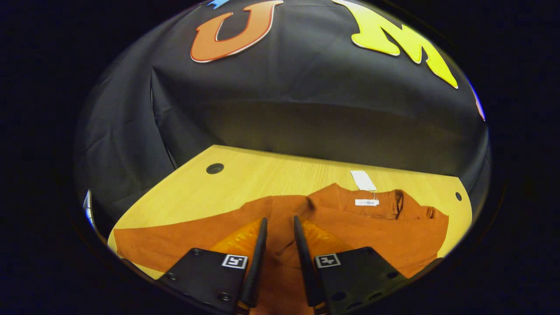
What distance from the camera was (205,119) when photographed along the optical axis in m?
0.386

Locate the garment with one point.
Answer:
[372,227]

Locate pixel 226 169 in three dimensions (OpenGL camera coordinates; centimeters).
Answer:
(-14.1, -2.5, -34.4)

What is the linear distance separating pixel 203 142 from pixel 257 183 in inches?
12.69

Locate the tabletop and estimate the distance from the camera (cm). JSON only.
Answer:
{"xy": [271, 170], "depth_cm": 34.3}

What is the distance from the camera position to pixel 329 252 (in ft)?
0.242

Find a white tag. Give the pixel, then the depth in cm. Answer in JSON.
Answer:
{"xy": [363, 180], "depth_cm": 29.5}

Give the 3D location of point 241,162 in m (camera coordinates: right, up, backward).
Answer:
(-0.111, -0.005, -0.378)

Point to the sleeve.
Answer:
(175,239)

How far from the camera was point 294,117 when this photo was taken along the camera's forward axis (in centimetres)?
31.8

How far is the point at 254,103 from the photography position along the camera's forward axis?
31.3 cm

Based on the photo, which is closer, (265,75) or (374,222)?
(374,222)

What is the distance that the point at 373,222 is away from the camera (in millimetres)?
173

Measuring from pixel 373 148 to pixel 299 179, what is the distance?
225 mm

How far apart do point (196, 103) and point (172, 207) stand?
34.3 cm

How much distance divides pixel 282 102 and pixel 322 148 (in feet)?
0.566

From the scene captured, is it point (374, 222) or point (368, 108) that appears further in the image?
point (368, 108)

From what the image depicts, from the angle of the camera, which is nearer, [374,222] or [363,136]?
[374,222]

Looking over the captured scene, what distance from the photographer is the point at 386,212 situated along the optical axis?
0.191 metres

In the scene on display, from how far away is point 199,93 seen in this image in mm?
311

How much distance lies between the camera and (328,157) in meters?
0.386
